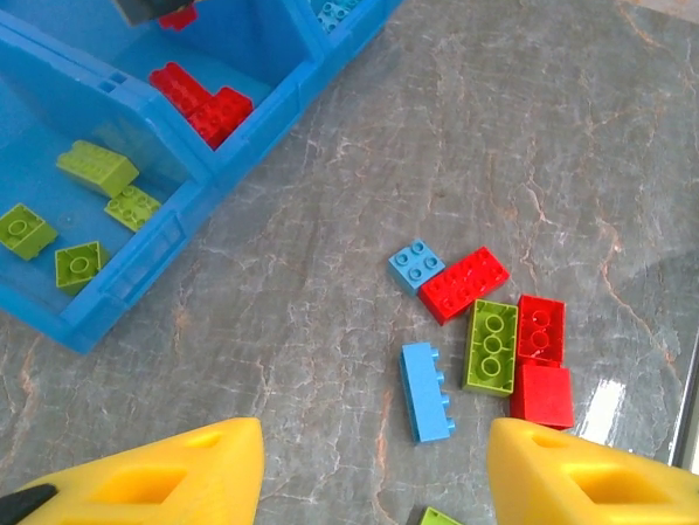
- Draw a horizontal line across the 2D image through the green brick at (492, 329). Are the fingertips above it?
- No.
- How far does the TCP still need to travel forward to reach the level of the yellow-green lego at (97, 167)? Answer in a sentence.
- To be level with the yellow-green lego at (97, 167), the gripper must still advance 0.297 meters.
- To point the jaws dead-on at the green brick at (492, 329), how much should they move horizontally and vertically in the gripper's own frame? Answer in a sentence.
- In the gripper's own frame, pointing the fingers straight at the green brick at (492, 329) calls for a shift of 0.088 meters right and 0.119 meters down.
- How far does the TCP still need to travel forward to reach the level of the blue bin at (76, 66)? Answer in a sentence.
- To be level with the blue bin, the gripper must still advance 0.270 meters.
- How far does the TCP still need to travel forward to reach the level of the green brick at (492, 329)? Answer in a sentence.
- To be level with the green brick at (492, 329), the gripper must still advance 0.222 meters.
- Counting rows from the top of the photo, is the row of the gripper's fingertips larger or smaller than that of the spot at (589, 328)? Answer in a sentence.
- The row number is larger for the gripper's fingertips.
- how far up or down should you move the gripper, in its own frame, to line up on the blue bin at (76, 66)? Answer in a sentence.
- The up/down move of the end effector in its own frame that lines it up with the blue bin at (76, 66) is 0.061 meters up.
